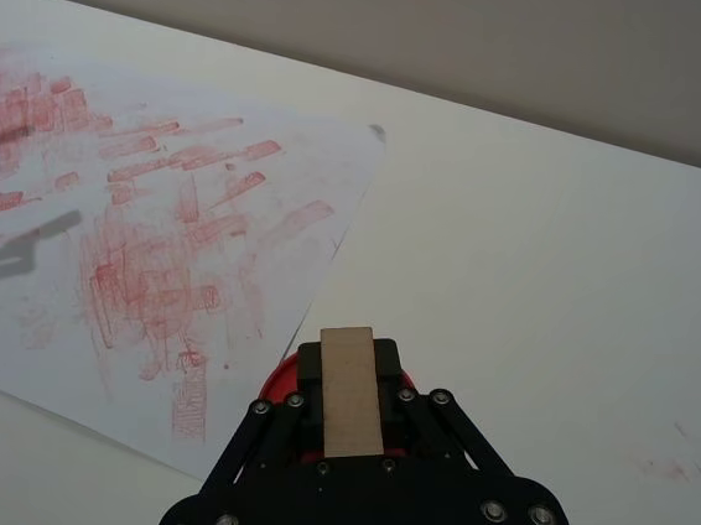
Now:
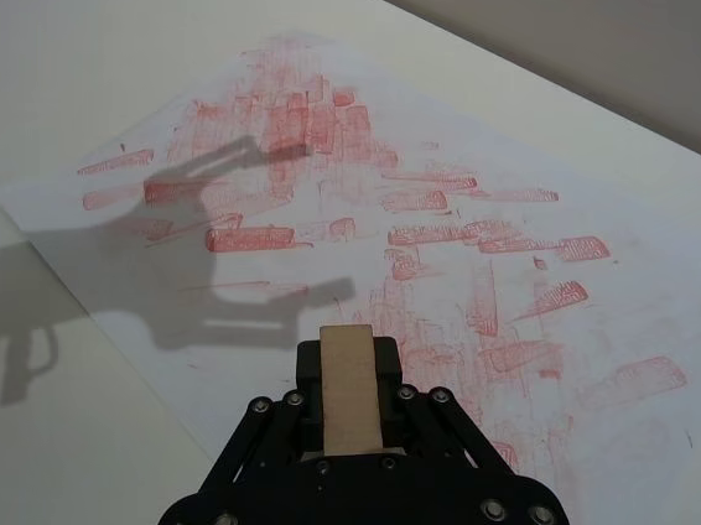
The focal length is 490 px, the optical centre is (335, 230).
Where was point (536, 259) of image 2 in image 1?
[227, 164]
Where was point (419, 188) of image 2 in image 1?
[130, 138]
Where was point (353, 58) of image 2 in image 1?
[66, 56]
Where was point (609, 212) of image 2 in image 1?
[275, 122]
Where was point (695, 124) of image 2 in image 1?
[339, 62]
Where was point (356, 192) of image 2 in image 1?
[76, 152]
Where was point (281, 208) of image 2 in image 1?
[9, 178]
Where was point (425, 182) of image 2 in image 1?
[135, 132]
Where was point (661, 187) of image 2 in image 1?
[311, 100]
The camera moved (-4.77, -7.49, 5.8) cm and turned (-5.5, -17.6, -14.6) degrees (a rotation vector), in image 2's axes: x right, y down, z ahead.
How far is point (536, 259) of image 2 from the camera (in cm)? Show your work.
Same point in image 1: (227, 164)
Lens distortion: small
Without the rotation = (227, 164) rotated by (5.5, 17.6, 14.6) degrees = (403, 111)
Shift in y = 111 − 259 = -148 px
Pixels from centre = 111 − 230 = -119 px
Depth = (focal length × move down − pixels from centre × move ahead) ÷ shift = (490 × (-7.49) − (-119) × 5.8) ÷ (-148) = (-3670.1 − (-690.2)) ÷ (-148) = -2979.9 ÷ (-148) = 20.1 cm
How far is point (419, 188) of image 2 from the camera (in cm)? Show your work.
Same point in image 1: (130, 138)
Lens distortion: small
Without the rotation = (130, 138) rotated by (5.5, 17.6, 14.6) degrees = (320, 68)
Shift in y = 68 − 188 = -120 px
Pixels from centre = 68 − 230 = -162 px
Depth = (focal length × move down − pixels from centre × move ahead) ÷ shift = (490 × (-7.49) − (-162) × 5.8) ÷ (-120) = (-3670.1 − (-939.6)) ÷ (-120) = -2730.5 ÷ (-120) = 22.8 cm
